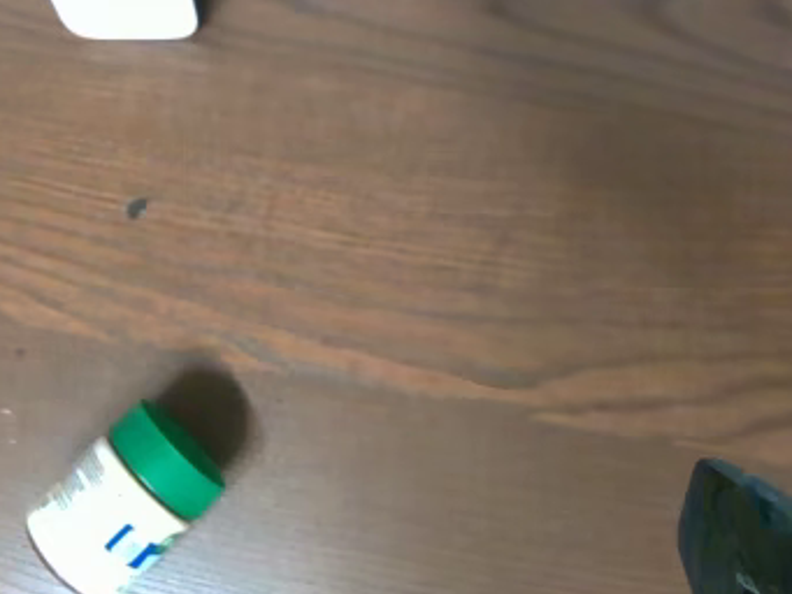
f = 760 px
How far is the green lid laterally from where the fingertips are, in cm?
left by 6.6 cm
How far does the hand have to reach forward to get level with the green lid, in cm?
23.1 cm
